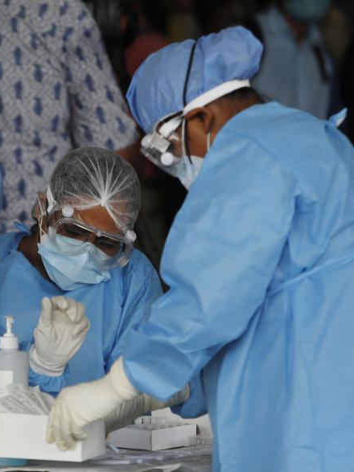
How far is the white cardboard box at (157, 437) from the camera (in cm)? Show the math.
Edges: (107, 436), (197, 437)
Actual size ~ 12.9 cm
Size in pixels = sqrt((197 - 107)**2 + (437 - 436)**2) = 90 px
Focal length ~ 4150 px
Depth = focal length * actual size / size in pixels = 4150 * 12.9 / 90 = 594.8 cm
